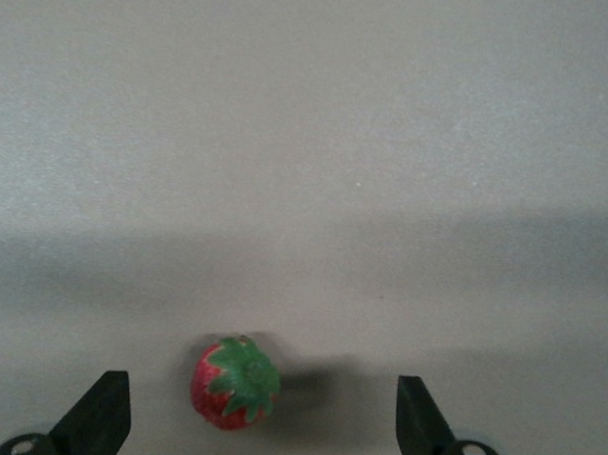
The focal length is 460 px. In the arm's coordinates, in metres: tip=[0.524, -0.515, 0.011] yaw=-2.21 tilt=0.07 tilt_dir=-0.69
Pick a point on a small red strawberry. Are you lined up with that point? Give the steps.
Small red strawberry: at (235, 385)
Going straight down, the gripper lands at: (263, 400)
Offset right in the picture ≈ -0.009 m
Offset up in the picture ≈ 0.010 m
Picture right, in the arm's axes = (cos(yaw), sin(yaw)) = (cos(-2.21), sin(-2.21)) = (-0.597, -0.803)
Picture up, in the arm's axes = (-sin(yaw), cos(yaw)) = (0.803, -0.597)
Move = offset right × picture right + offset up × picture up = -0.009 × (-0.597, -0.803) + 0.010 × (0.803, -0.597) = (0.013, 0.001) m
Target = tip + move = (0.524, -0.515) + (0.013, 0.001) = (0.537, -0.514) m
Distance to move = √(0.013² + 0.001²) = 0.013 m
Lined up (within 0.02 m)? 0.013 < 0.02, so yes
